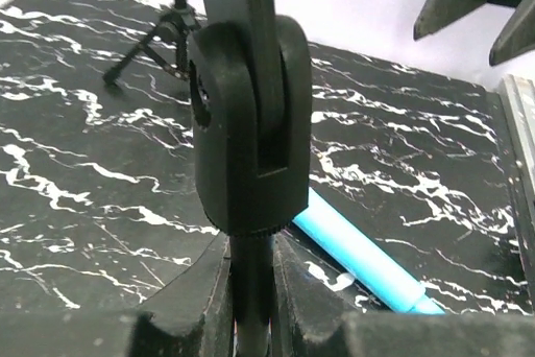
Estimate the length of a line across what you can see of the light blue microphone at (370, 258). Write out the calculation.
Actual span ≈ 3.2 cm
Edges: (355, 276), (379, 248)
Span in the image = √((379 − 355)² + (276 − 248)²) = 37 px
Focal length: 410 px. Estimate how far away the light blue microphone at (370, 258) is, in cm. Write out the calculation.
Distance = focal length × actual span ÷ span in the image = 410 × 3.2 ÷ 37 = 35.5 cm
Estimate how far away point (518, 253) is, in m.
0.408
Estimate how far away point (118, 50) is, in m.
0.540
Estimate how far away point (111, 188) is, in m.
0.391
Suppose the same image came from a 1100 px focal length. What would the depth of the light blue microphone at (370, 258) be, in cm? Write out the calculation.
Distance = focal length × actual span ÷ span in the image = 1100 × 3.2 ÷ 37 = 95.1 cm
